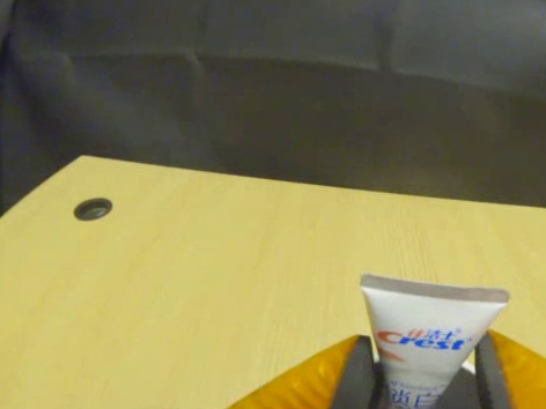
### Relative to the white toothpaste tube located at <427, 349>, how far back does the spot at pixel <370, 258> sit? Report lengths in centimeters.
About 29.6 centimeters.

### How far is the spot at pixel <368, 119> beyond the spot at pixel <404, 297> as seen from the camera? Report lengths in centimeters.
The spot at pixel <368, 119> is farther by 42.5 centimeters.

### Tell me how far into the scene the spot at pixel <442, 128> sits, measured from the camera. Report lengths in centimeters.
50.2 centimeters, roughly.

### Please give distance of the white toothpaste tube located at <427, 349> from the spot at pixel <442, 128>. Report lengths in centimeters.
It's about 48.4 centimeters.

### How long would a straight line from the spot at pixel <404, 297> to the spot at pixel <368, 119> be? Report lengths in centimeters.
Looks like 47.1 centimeters.

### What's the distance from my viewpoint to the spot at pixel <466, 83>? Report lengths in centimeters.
The spot at pixel <466, 83> sits about 45.6 centimeters away.

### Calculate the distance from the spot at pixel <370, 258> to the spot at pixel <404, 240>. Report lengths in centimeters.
Straight line: 6.3 centimeters.

